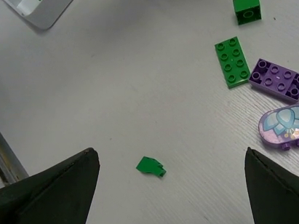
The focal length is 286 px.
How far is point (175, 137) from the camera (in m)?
0.376
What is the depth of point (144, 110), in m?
0.400
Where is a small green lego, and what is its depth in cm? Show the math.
Pixel: (151, 166)
Endpoints: (138, 163), (165, 170)
Apparent size = sqrt((165 - 138)^2 + (170 - 163)^2) = 28 px
Physical size ≈ 3.6 cm
Distance = focal length * physical size / apparent size = 286 * 3.6 / 28 = 36.8 cm
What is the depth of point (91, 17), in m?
0.474
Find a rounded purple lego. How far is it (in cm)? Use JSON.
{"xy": [289, 124], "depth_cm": 30.5}
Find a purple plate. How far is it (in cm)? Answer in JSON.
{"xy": [280, 80], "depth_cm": 33.2}
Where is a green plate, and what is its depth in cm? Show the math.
Pixel: (231, 61)
Endpoints: (221, 66), (244, 58)
Apparent size = sqrt((244 - 221)^2 + (66 - 58)^2) = 24 px
Physical size ≈ 3.1 cm
Distance = focal length * physical size / apparent size = 286 * 3.1 / 24 = 36.9 cm
